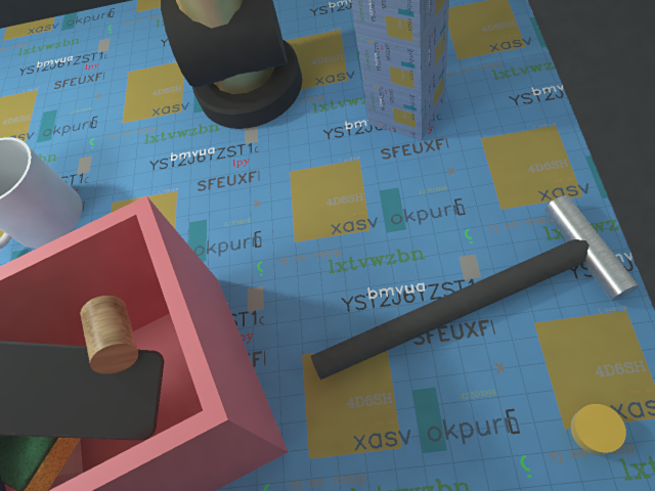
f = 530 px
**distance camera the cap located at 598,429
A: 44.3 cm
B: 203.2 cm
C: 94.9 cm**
A: 44.3 cm

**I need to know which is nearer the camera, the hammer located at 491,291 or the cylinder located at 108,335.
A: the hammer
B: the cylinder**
B: the cylinder

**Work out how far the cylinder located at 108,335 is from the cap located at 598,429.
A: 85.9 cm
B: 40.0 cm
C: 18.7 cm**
B: 40.0 cm

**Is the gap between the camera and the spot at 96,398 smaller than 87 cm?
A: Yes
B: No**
A: Yes

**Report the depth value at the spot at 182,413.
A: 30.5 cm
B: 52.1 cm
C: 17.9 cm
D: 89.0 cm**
B: 52.1 cm

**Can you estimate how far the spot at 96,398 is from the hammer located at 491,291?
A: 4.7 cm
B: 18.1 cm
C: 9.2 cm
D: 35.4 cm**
D: 35.4 cm

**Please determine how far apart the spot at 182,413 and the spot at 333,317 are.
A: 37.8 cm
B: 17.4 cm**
B: 17.4 cm

